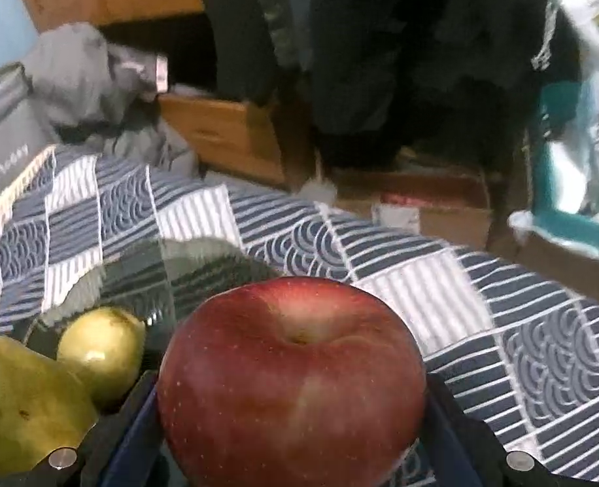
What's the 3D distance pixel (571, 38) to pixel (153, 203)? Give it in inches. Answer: 18.5
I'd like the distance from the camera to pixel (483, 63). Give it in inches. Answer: 16.9
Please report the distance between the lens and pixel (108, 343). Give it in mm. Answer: 248
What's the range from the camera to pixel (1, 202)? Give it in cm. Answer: 43.7
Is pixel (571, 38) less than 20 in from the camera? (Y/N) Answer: Y
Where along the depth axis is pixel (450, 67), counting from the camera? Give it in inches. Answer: 18.4
